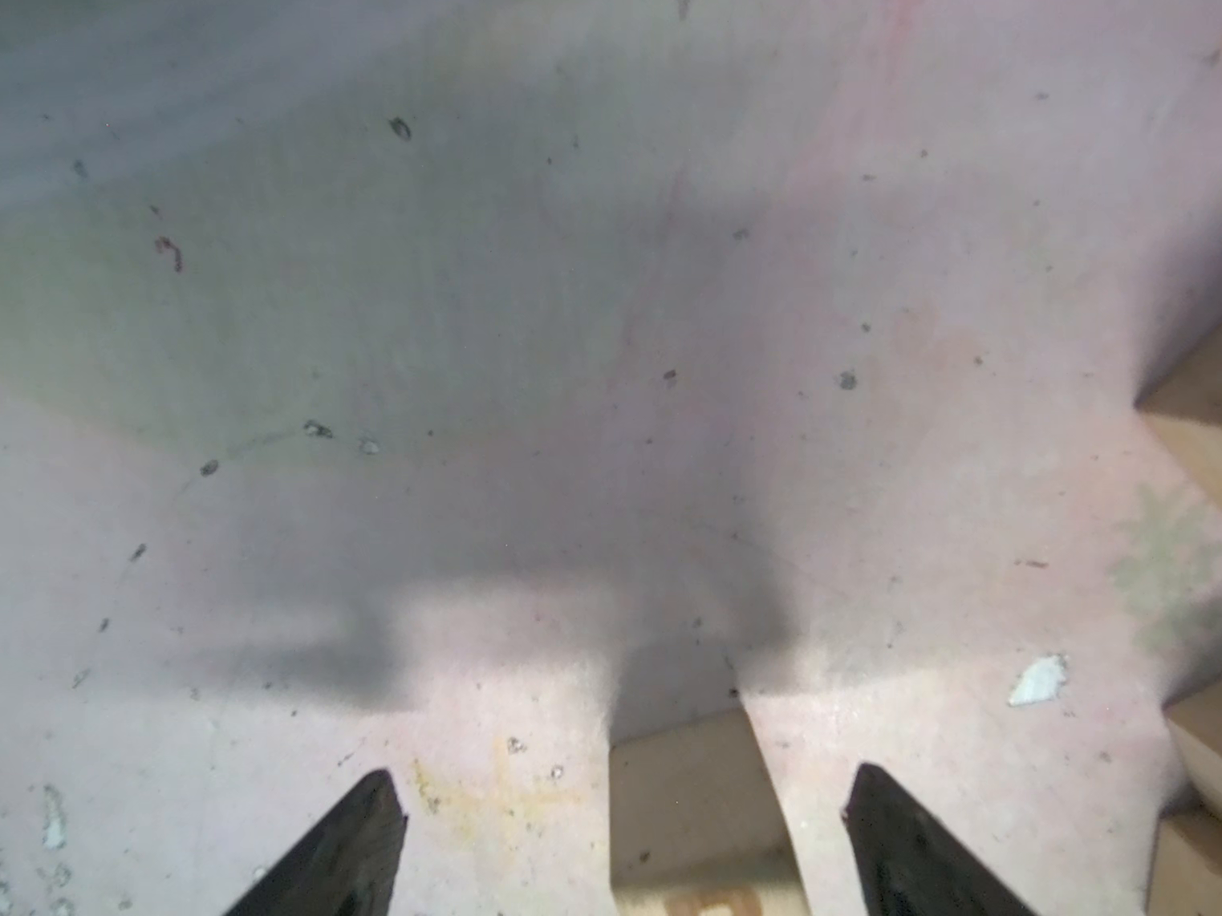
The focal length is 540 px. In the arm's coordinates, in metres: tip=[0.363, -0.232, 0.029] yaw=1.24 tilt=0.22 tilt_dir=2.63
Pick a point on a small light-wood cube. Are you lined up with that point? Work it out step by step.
Small light-wood cube: at (700, 850)
Spot straight below the gripper: (622, 759)
Offset right in the picture ≈ 0.011 m
Offset up in the picture ≈ -0.001 m
Picture right, in the arm's axes = (cos(yaw), sin(yaw)) = (cos(1.24), sin(1.24)) = (0.325, 0.946)
Picture up, in the arm's axes = (-sin(yaw), cos(yaw)) = (-0.946, 0.325)
Move = offset right · picture right + offset up · picture up = 0.011 · (0.325, 0.946) + (-0.001) · (-0.946, 0.325) = (0.005, 0.010) m
New position = tip + move = (0.363, -0.232) + (0.005, 0.010) = (0.368, -0.222) m
Length of the move = √(0.005² + 0.010²) = 0.011 m
Lined up (within 0.02 m)? 0.011 < 0.02, so yes
